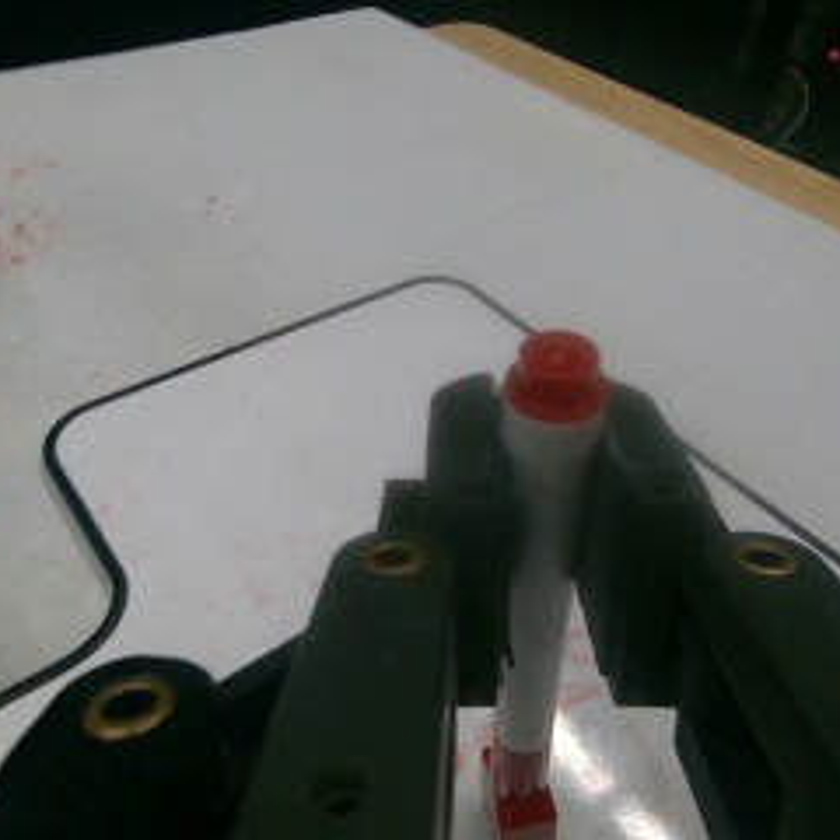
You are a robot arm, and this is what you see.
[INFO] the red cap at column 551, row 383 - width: 1.1 centimetres
